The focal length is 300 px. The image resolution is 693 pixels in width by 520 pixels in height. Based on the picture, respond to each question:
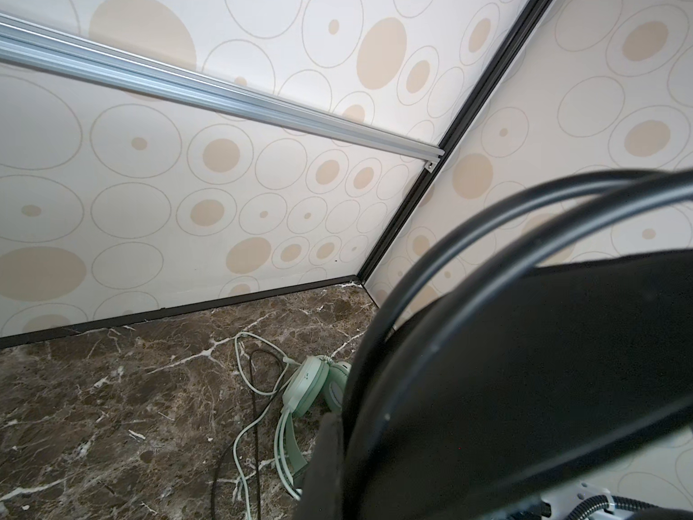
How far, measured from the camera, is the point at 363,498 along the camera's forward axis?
0.061 metres

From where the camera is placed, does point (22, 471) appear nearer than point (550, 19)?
Yes

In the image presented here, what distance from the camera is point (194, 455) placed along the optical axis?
0.472m

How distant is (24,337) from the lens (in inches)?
19.31

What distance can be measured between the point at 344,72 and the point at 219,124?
0.713 feet

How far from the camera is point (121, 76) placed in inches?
12.87

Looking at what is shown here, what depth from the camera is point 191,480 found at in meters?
0.450

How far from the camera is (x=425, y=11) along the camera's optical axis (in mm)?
507

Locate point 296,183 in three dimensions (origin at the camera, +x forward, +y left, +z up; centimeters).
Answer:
(61.8, 10.2, 14.5)

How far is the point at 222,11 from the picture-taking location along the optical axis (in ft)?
1.186

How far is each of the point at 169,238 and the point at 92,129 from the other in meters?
0.204

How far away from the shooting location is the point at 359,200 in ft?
2.522

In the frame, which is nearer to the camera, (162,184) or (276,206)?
(162,184)

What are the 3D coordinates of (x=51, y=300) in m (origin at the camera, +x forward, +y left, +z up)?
(0.494, 0.477, -0.061)

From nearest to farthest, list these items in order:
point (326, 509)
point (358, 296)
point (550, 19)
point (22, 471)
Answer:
point (326, 509)
point (22, 471)
point (550, 19)
point (358, 296)

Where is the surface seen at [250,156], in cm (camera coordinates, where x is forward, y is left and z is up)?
(52.0, 16.4, 16.5)

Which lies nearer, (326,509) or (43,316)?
(326,509)

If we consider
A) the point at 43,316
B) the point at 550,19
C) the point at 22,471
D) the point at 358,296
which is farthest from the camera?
the point at 358,296

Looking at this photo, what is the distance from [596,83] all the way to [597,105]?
39mm

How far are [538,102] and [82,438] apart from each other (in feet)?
3.223

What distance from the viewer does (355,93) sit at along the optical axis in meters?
0.542

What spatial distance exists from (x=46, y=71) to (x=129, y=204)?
7.16 inches

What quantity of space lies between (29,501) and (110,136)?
0.428 meters
